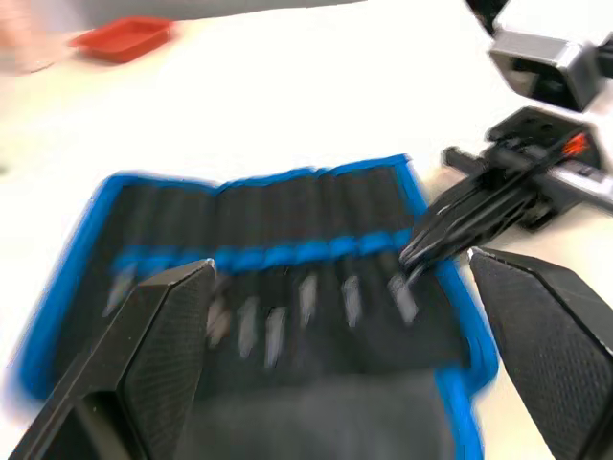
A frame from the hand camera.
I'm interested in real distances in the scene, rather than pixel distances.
The straight-line distance between the spot at column 510, row 29 and the spot at column 96, row 233 is 0.25 m.
The spot at column 96, row 233 has a depth from the camera of 0.23 m.
The spot at column 547, row 232 and the spot at column 573, row 338 differ in depth, and the closer of them is the spot at column 573, row 338.
Out of the spot at column 529, row 385 and the spot at column 510, row 29, closest to the camera is the spot at column 529, row 385.
The camera sees the spot at column 409, row 281 at a depth of 0.19 m.
The range from the camera to the spot at column 306, row 173 is 0.27 m.
